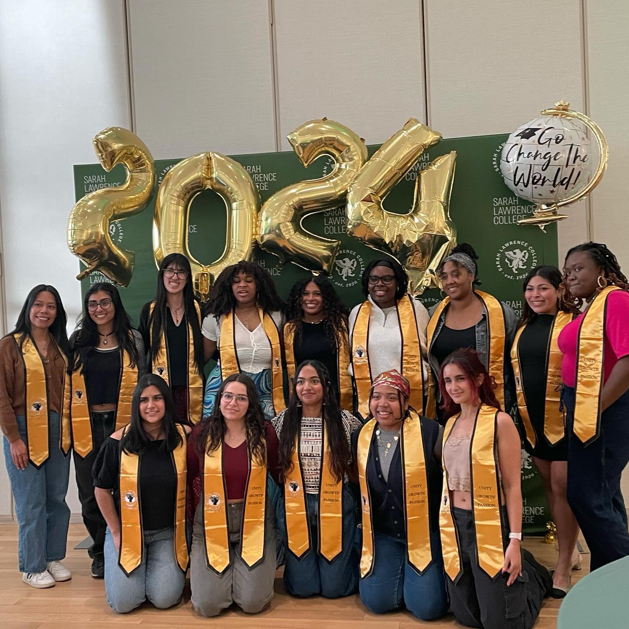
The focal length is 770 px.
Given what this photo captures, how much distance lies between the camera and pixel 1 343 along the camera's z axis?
3.65 meters

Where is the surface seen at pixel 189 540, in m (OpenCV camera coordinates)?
(-0.55, 1.00, 3.40)

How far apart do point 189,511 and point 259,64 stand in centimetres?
285

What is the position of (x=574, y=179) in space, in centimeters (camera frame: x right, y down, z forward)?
(130, -68, 384)

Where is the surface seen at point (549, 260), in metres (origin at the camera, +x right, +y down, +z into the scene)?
(1.24, -0.29, 4.07)

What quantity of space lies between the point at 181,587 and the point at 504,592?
1.35 m

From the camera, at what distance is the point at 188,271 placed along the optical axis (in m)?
3.77

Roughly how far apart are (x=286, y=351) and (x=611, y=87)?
2.52 meters

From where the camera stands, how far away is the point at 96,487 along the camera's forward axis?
335cm

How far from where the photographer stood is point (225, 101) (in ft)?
16.0

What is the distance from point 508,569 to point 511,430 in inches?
20.5

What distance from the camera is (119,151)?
4.21m

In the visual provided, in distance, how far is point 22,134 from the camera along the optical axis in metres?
5.06

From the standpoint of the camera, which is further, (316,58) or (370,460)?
(316,58)

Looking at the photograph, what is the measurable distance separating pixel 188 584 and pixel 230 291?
4.58ft

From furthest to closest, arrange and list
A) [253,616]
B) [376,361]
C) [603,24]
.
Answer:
1. [603,24]
2. [376,361]
3. [253,616]

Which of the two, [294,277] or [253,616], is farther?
[294,277]

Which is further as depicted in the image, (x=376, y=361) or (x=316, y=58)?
(x=316, y=58)

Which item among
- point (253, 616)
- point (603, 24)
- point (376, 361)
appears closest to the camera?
point (253, 616)

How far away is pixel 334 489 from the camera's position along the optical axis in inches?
131

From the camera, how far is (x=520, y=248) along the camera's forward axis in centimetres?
410

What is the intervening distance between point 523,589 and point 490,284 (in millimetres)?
1735

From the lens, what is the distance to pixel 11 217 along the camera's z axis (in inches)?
199
